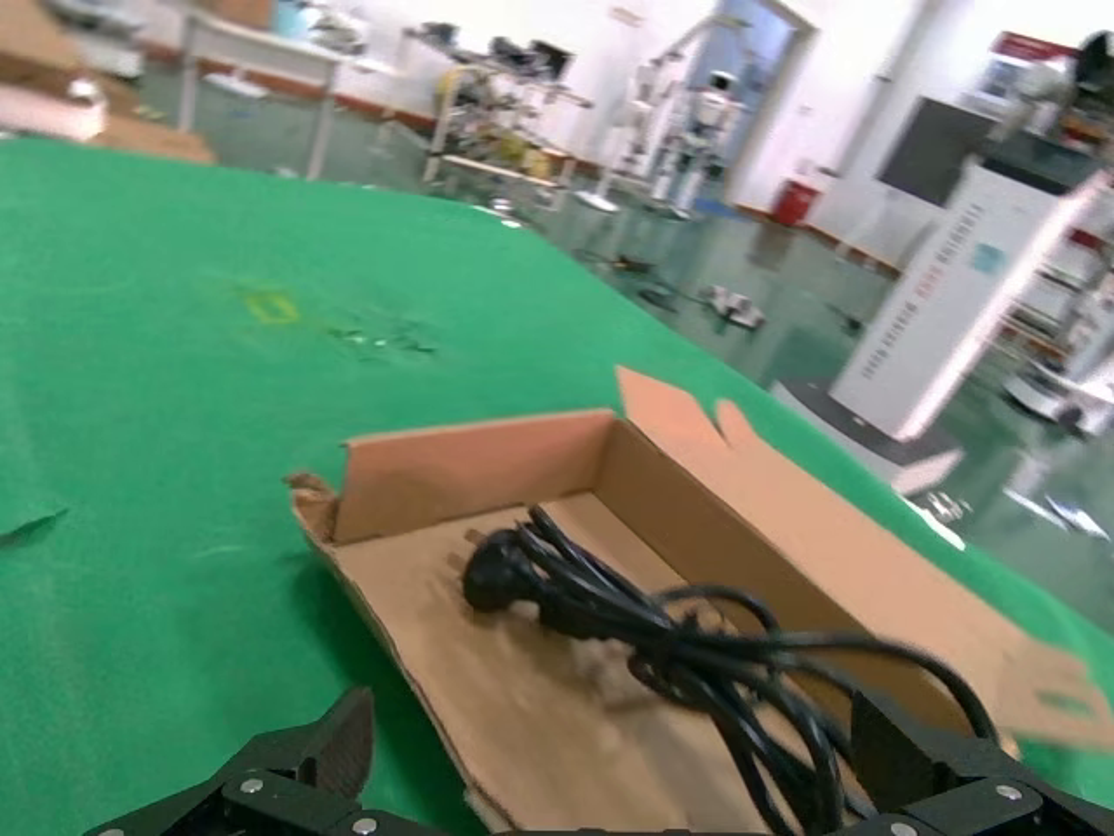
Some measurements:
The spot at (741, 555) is thirty-four millimetres above the table.
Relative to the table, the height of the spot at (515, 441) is forty-four millimetres.
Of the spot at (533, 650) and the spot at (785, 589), the spot at (785, 589) is higher.
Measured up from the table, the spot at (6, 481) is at twenty millimetres.
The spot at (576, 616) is twenty-nine millimetres above the table.
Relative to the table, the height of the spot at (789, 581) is thirty-nine millimetres.
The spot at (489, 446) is forty-four millimetres above the table.
